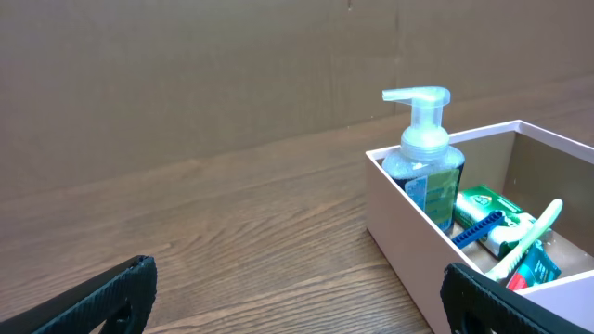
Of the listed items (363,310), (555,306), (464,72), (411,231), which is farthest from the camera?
(464,72)

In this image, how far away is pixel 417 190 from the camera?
0.286 meters

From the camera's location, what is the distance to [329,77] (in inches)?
23.77

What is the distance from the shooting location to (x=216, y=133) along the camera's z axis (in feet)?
1.966

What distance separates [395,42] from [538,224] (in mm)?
443

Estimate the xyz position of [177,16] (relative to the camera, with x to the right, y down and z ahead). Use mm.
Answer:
(-199, -250, 494)

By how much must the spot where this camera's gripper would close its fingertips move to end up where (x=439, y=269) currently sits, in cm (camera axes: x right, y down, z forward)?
(10.1, 3.8, 11.7)

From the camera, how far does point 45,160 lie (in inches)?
21.45

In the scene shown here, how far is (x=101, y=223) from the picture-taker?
1.483 feet

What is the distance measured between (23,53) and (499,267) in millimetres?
694

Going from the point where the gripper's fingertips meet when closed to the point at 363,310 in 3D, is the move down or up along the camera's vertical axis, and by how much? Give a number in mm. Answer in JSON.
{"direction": "down", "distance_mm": 95}

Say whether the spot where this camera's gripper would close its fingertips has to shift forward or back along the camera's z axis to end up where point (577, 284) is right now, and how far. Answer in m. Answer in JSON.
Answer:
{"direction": "forward", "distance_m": 0.066}

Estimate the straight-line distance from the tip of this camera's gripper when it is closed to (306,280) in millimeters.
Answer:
228

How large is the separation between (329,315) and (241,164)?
13.62 inches

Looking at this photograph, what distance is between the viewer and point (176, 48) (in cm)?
51.5

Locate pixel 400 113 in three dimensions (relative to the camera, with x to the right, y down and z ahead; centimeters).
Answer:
(23.0, -12.2, 67.7)

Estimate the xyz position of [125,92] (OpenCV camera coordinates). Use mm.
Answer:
(-303, -133, 526)

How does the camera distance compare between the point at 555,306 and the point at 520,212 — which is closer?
the point at 555,306

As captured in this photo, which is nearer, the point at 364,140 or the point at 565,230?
the point at 565,230

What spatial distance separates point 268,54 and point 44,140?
1.408 feet

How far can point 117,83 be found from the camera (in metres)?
0.516

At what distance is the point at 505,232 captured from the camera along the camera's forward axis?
29.5 centimetres

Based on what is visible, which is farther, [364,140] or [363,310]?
[364,140]

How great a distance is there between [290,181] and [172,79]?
28.3cm

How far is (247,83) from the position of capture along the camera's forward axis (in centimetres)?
57.0

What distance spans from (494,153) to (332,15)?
37.3 cm

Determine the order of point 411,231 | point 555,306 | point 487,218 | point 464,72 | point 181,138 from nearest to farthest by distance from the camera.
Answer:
point 555,306
point 411,231
point 487,218
point 181,138
point 464,72
